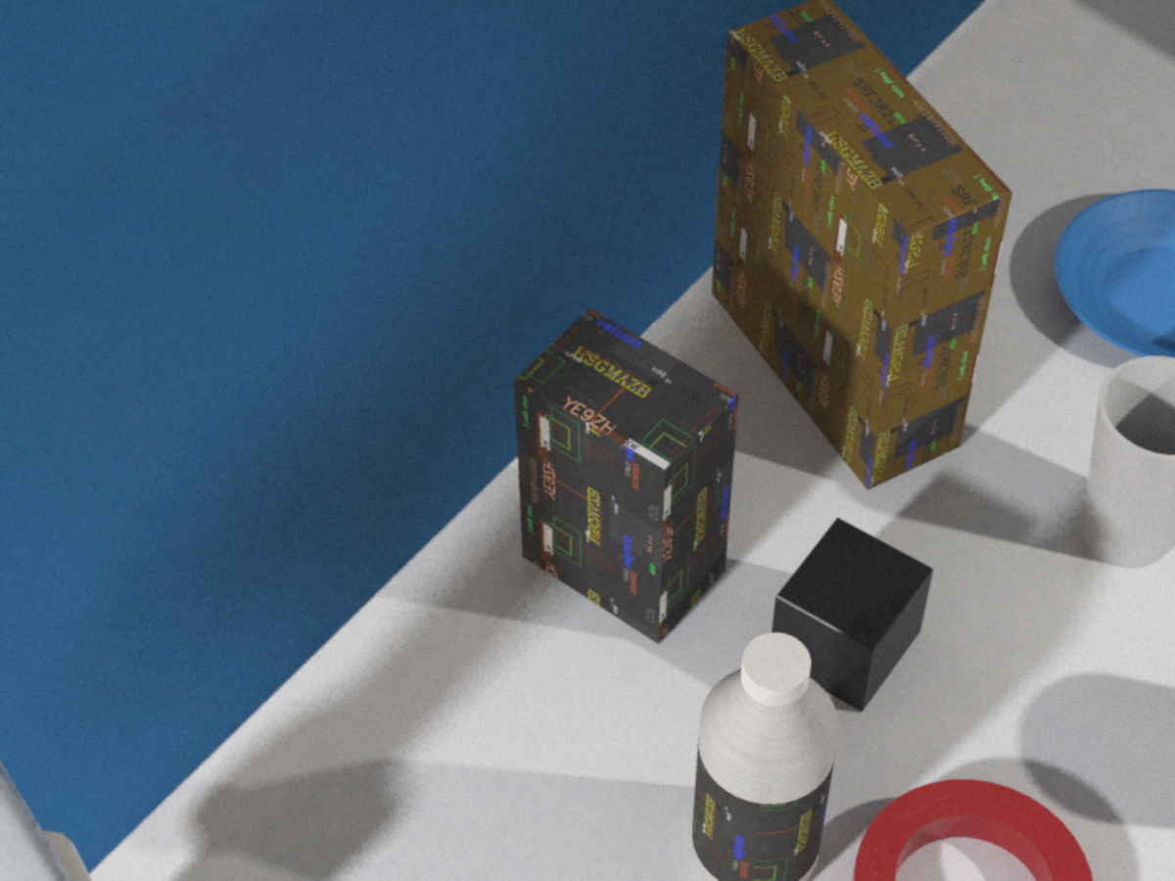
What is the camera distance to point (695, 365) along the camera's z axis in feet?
4.293

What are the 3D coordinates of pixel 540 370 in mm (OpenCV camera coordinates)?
(-24, -35, 1107)

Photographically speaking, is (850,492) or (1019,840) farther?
(850,492)

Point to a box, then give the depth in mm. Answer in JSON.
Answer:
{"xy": [853, 610], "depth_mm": 1130}

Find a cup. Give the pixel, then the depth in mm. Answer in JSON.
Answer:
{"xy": [1130, 472], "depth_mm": 1146}

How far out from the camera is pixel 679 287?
7.372 feet

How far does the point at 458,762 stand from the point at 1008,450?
36.6 cm

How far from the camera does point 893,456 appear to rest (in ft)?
4.062

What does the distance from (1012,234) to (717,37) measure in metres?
1.155

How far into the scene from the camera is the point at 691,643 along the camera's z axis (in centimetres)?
119.0

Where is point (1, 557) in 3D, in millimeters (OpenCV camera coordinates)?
(-538, 107, 2046)

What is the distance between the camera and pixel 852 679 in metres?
1.146

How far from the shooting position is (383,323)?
7.280 ft

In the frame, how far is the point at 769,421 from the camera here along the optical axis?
128.3 cm

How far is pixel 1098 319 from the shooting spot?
1.311 meters

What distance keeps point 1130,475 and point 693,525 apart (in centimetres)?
22.7

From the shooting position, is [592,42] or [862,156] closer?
[862,156]

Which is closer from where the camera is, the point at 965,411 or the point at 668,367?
the point at 668,367

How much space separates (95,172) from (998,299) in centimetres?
128.3
